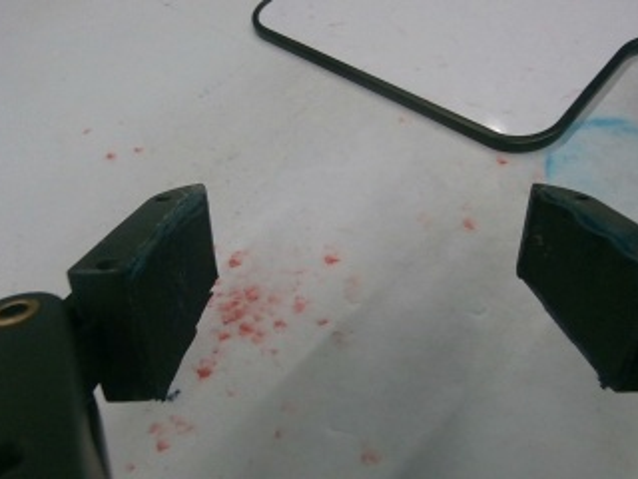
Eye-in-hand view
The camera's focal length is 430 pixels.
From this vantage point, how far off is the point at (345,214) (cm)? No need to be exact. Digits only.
15
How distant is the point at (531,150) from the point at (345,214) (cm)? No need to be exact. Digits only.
7
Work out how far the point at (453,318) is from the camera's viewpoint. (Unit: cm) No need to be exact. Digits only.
12
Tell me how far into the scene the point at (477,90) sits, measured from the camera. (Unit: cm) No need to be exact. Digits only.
16
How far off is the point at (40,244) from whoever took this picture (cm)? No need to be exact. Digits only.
17
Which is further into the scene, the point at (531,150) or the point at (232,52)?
point at (232,52)
